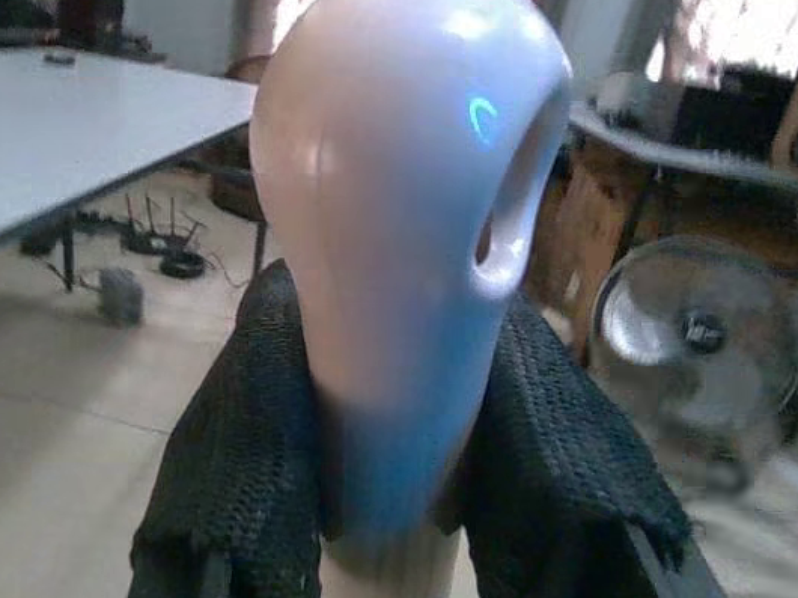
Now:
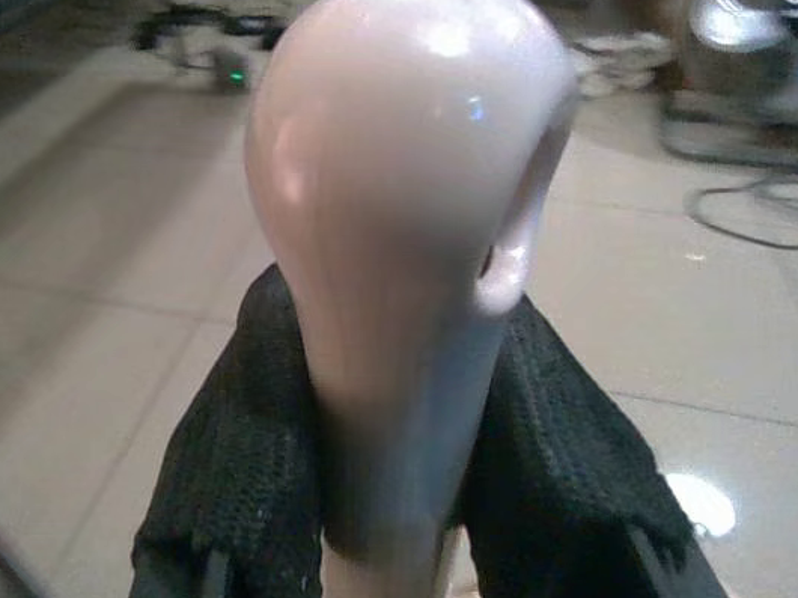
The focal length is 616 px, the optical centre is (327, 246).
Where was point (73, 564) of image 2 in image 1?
out of view
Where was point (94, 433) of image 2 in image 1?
out of view
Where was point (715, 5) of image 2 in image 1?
[616, 311]
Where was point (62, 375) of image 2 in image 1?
out of view
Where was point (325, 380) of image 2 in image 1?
on the gripper
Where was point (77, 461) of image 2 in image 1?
out of view
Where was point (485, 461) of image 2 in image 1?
on the gripper
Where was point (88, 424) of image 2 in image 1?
out of view
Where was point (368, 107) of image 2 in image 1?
moved
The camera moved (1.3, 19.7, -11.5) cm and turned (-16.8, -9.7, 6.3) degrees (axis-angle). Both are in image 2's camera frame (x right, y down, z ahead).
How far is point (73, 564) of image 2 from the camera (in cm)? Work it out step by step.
In image 1: out of view, so can't triangulate
Depth ≈ 75.4 cm
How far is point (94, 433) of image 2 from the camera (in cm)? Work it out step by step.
In image 1: out of view, so can't triangulate
Depth ≈ 87.1 cm
